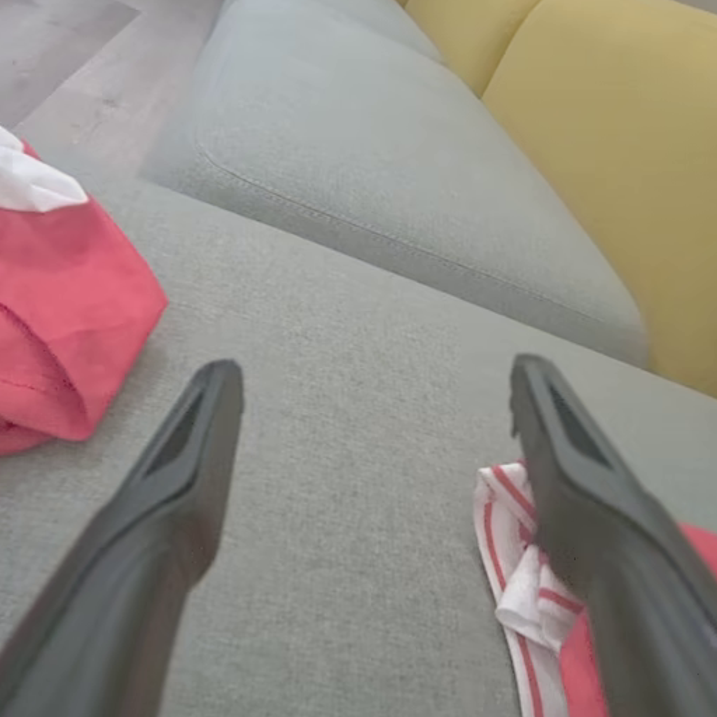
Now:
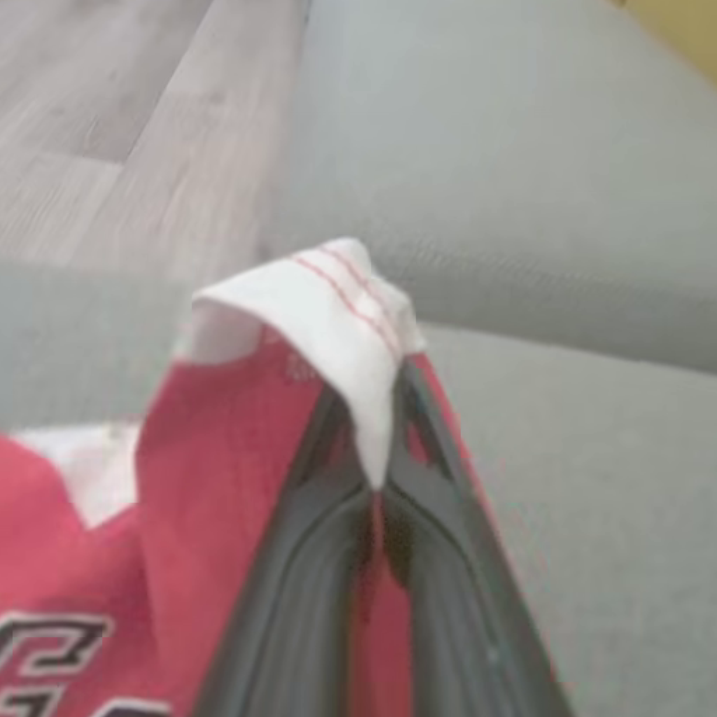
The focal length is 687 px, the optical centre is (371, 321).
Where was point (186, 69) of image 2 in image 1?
[87, 73]
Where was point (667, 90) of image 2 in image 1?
[480, 143]
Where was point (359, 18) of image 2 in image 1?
[241, 38]
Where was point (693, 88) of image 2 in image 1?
[505, 150]
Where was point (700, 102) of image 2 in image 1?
[505, 158]
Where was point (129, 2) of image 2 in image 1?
[44, 8]
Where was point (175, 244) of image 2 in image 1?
hidden
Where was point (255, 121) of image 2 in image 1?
[143, 128]
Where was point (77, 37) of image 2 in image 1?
out of view
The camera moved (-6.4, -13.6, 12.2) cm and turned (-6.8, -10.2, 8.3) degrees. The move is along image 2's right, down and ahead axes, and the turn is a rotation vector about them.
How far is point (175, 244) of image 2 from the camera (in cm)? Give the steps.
Match in image 1: hidden, so can't triangulate
Depth ≈ 96.6 cm
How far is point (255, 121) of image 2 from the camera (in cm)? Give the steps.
Match in image 1: (143, 128)
Lens distortion: small
With the camera's turn undone = (143, 128) rotated by (6.8, 10.2, -8.3) degrees = (236, 74)
Parallax in y = 74 - 121 = -47 px
Pixels from centre = 74 - 321 = -247 px
Depth = (focal length × move down - pixels from centre × move ahead) / parallax = (687 × (-13.6) - (-247) × 12.2) / (-47) = (-9343.2 - (-3013.4)) / (-47) = -6329.8 / (-47) = 134.7 cm
